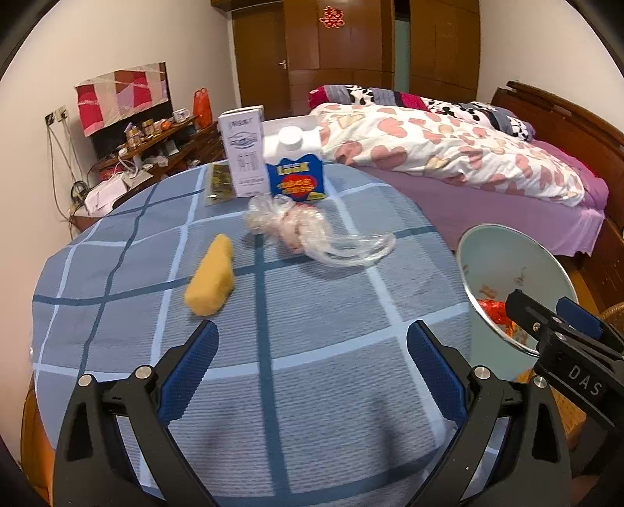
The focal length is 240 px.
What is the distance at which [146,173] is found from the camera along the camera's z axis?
1050mm

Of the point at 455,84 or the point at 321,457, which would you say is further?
the point at 455,84

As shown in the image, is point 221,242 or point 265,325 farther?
point 221,242

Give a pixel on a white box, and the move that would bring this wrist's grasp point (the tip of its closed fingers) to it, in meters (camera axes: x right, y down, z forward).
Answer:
(244, 150), offset (-0.092, -0.177, 0.165)

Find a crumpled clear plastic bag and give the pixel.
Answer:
(308, 234)

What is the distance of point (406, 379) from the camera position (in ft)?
0.467

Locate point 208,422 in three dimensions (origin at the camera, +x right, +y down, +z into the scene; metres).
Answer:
(-0.074, 0.118, 0.128)

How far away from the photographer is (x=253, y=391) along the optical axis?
0.489ft

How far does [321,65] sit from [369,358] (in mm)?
3362

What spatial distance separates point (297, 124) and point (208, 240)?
17.8 cm

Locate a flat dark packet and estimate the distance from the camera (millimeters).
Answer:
[218,183], 351 millimeters

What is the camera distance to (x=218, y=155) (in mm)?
2019

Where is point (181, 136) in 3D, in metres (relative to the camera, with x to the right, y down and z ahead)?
(-1.021, -0.930, 1.503)

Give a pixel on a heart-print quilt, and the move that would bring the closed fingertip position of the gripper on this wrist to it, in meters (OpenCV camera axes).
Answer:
(449,148), offset (0.457, -0.394, 0.522)

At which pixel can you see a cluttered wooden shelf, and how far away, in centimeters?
(148, 144), 106.4 centimeters

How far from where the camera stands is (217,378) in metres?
0.157

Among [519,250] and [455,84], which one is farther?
[455,84]

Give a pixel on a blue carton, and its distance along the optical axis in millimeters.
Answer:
[296,179], 301 millimeters

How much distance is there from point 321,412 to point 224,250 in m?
0.167

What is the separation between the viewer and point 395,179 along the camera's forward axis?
0.720m

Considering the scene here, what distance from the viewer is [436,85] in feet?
7.749

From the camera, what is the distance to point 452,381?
0.203 feet

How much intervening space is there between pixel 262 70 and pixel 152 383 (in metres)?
4.075
